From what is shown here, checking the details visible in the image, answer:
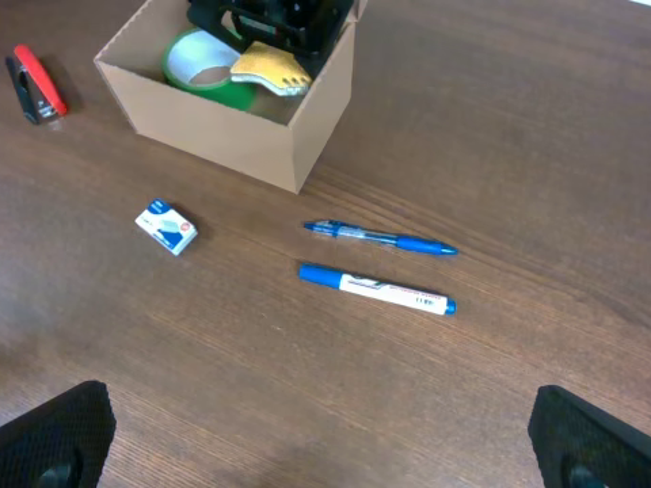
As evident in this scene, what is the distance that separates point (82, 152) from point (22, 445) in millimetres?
466

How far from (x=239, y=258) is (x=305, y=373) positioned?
0.402 ft

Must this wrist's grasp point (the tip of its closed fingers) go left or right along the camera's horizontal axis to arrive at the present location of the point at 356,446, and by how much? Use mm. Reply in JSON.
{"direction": "right", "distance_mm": 25}

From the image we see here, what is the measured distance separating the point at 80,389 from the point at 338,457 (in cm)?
29.8

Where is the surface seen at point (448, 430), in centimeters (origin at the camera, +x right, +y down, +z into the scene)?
(9.8, 14.8, 35.0)

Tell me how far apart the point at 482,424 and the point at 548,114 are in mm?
334

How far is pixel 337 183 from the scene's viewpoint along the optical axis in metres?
0.444

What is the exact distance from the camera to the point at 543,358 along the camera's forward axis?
0.372 metres

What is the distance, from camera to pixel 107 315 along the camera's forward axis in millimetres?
390

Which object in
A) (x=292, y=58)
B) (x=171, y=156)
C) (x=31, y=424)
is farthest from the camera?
(x=171, y=156)

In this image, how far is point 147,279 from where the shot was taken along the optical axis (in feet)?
1.325

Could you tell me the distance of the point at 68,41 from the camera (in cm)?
53.1

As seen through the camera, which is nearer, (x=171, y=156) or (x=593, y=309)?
(x=593, y=309)

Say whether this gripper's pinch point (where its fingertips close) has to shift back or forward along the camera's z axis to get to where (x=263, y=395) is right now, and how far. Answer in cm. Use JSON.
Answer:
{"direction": "forward", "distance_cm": 26.7}

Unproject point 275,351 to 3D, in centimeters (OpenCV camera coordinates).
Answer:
(-4.2, 9.2, 37.6)

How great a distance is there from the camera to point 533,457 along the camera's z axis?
0.341 metres

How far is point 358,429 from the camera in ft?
1.151

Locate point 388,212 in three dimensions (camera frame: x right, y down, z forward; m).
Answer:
(0.061, -0.031, 0.430)

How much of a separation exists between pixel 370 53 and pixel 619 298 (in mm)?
367

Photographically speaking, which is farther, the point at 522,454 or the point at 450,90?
the point at 450,90

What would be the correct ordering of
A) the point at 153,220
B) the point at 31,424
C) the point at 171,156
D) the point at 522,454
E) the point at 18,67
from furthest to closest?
the point at 18,67, the point at 171,156, the point at 153,220, the point at 522,454, the point at 31,424

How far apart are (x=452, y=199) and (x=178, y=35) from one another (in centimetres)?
33.2

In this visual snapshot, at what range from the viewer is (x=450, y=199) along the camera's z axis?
0.436 m

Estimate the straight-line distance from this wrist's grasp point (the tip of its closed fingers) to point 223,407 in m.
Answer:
0.293

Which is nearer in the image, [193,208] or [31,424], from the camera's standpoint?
[31,424]

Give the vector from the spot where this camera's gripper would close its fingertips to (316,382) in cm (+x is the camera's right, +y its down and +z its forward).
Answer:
(-0.7, 8.1, 27.0)

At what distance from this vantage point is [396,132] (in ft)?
1.542
